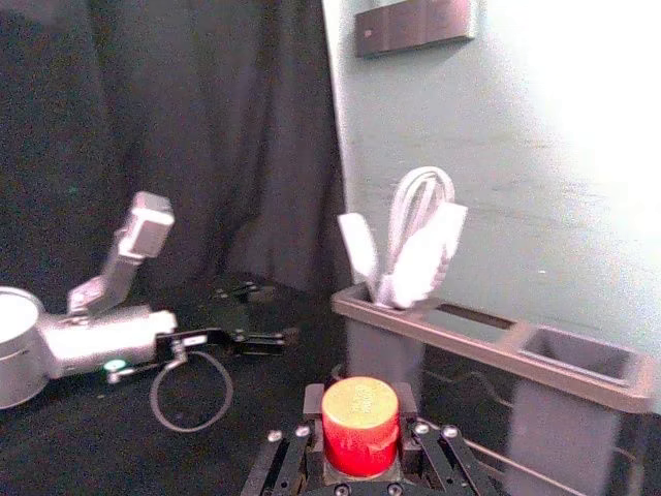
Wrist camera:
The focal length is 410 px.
* **the surface at (516, 298) / the red cap located at (360, 426) distance:** 802 millimetres
* **camera depth of the red cap located at (360, 426):** 125 millimetres
* **depth reading for the surface at (516, 298):** 833 millimetres
* **lens-to-surface at (523, 338) distance:** 288 millimetres
* **the surface at (615, 76) z distance from camera:** 645 millimetres
